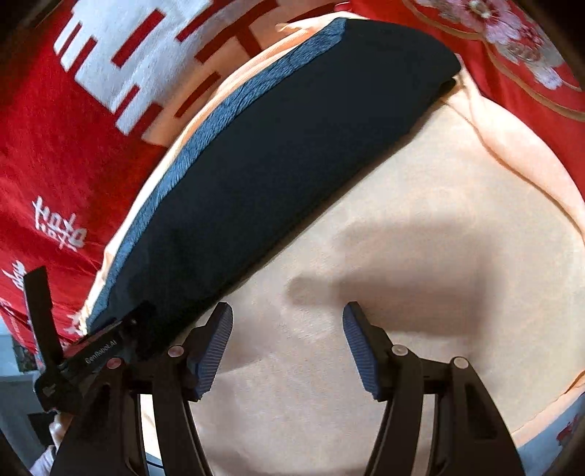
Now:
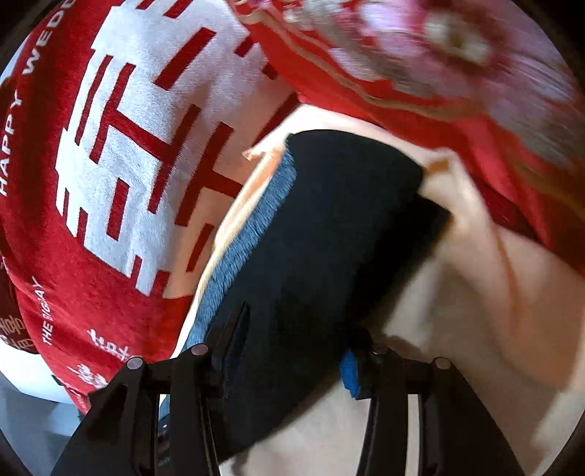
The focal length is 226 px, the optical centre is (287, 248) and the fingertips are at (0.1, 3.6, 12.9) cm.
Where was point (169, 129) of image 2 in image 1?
out of view
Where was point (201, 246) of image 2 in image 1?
[199, 93]
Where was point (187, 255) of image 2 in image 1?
[184, 97]
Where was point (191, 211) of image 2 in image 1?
[213, 53]
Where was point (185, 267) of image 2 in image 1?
[176, 110]
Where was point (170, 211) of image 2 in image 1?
[198, 44]
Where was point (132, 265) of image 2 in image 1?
[123, 97]
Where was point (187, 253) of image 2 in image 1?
[185, 95]
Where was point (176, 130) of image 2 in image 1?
out of view
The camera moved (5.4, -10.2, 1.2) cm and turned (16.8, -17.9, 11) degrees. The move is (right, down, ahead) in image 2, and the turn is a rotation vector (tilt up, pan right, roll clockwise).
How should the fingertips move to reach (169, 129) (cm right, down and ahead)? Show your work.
Same point in image 1: out of view, so can't triangulate
Estimated depth ≈ 17.1 cm
Right of the camera ≈ -11.2 cm
Down from the camera ≈ -11.3 cm
From the fingertips = (right, down, depth) − fingertips = (-11.2, -11.3, 17.1) − (0.1, 3.6, 12.9) = (-11.3, -14.9, 4.2) cm
Between the fingers? no
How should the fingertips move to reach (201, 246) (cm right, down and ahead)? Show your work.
Same point in image 1: (199, 93)
Lens distortion: too large to triangulate
Estimated depth ≈ 27.2 cm
Right of the camera ≈ -11.0 cm
Down from the camera ≈ -0.3 cm
From the fingertips = (right, down, depth) − fingertips = (-11.0, -0.3, 27.2) − (0.1, 3.6, 12.9) = (-11.1, -3.9, 14.3) cm
Between the fingers? no
